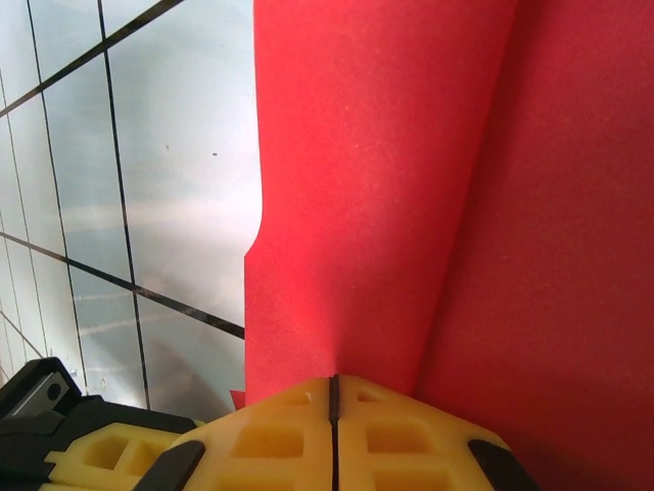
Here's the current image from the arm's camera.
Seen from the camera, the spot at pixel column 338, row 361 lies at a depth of 3.5 inches.
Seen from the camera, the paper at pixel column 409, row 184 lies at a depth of 2.8 inches.
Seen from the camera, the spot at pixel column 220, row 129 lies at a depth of 4.5 inches.
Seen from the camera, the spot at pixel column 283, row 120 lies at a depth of 3.5 inches.
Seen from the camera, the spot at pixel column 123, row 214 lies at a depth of 6.8 inches.
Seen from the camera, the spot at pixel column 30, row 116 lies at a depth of 9.9 inches.
